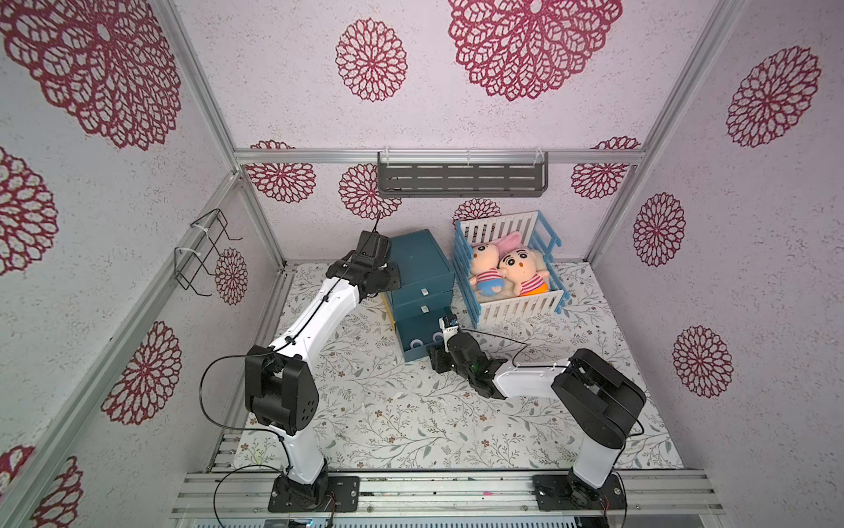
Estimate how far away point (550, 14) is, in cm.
72.1
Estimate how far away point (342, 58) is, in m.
0.780
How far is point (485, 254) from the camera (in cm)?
104.5
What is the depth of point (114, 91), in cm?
59.8
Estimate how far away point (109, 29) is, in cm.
58.7
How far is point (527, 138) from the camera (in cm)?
93.4
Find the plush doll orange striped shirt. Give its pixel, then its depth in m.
(519, 266), 1.025 m
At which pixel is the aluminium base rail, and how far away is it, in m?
(545, 492), 0.754 m
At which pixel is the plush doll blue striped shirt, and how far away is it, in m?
(491, 283), 1.056 m
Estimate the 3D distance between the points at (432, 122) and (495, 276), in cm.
48.5
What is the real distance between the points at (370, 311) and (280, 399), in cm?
62.8
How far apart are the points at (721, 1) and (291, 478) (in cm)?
133.4
